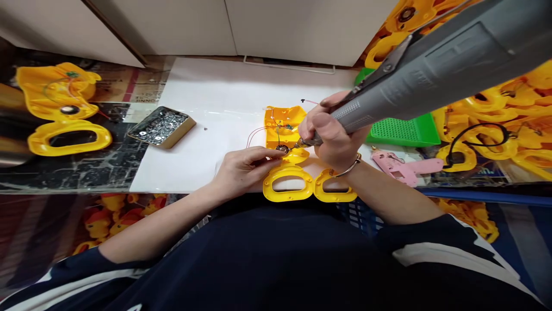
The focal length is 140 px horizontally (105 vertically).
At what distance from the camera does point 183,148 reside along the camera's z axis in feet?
0.848

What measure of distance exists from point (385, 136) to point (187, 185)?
407 millimetres

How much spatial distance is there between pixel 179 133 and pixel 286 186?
23.4cm

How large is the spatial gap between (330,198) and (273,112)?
0.724ft

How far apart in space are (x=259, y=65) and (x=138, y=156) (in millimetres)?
375

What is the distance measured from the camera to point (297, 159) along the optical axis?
256 millimetres

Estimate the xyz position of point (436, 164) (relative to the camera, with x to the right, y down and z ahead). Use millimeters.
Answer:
(303, 23, 270)

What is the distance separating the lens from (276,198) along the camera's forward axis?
0.230 meters

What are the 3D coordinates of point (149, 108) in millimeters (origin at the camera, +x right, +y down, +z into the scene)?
(-262, -125, 280)

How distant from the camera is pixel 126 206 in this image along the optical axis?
76.3cm

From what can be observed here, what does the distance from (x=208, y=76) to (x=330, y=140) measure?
0.361m

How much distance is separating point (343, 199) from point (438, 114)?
305 mm

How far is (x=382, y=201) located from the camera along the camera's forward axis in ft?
0.647

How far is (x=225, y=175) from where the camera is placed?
0.608 feet

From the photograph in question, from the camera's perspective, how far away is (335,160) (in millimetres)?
168

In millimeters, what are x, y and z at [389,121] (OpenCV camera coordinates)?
(247, -101, 313)

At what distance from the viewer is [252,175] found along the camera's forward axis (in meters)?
0.196

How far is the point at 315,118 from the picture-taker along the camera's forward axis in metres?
0.121
